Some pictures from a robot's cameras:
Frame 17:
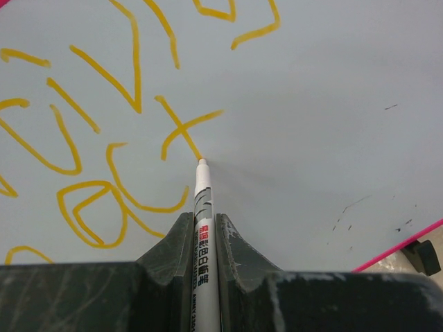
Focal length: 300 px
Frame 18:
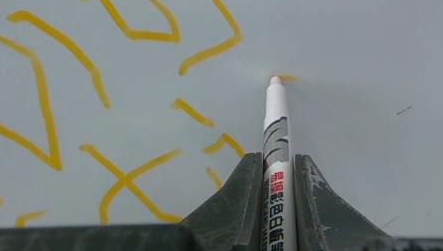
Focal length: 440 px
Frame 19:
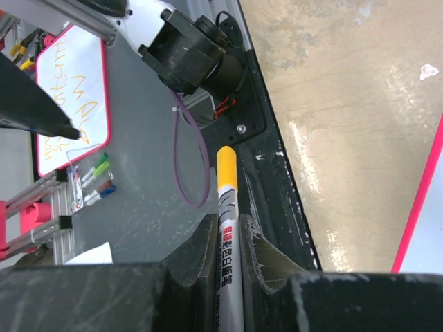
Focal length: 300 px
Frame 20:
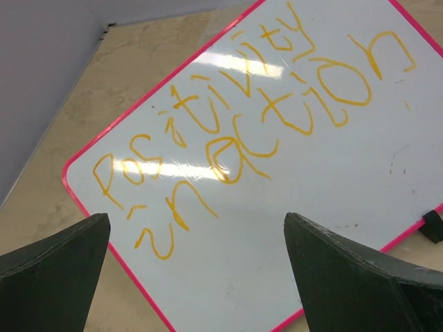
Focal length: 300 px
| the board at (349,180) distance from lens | 330 millimeters |
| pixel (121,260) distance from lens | 336 millimeters |
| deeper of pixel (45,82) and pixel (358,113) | pixel (45,82) |
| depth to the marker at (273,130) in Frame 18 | 144 millimeters |
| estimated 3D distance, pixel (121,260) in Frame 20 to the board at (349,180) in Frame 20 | 268 millimeters |
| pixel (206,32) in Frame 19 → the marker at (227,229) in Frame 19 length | 280 millimeters |
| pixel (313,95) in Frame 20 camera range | 335 millimeters |
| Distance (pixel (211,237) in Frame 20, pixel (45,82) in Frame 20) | 708 millimeters |
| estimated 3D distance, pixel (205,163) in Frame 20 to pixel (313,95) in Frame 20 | 139 millimeters |
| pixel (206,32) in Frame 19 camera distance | 343 millimeters |
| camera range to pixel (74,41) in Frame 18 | 153 millimeters |
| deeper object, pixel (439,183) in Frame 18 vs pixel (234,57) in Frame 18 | pixel (439,183) in Frame 18 |
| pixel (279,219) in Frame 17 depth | 210 millimeters |
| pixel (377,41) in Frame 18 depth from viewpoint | 174 millimeters |
